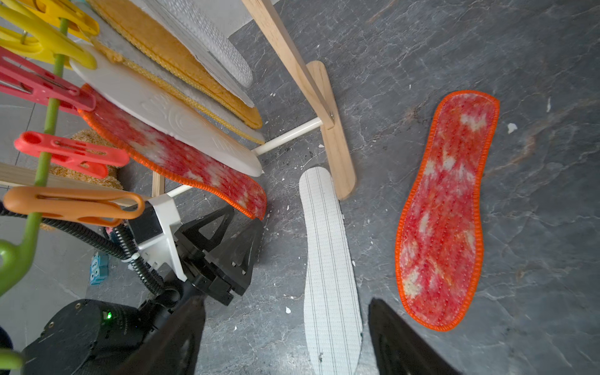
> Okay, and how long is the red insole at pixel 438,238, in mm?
The physical length of the red insole at pixel 438,238 comes to roughly 248 millimetres.
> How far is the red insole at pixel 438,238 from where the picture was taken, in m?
Measured from the camera, the red insole at pixel 438,238 is 0.226 metres away.
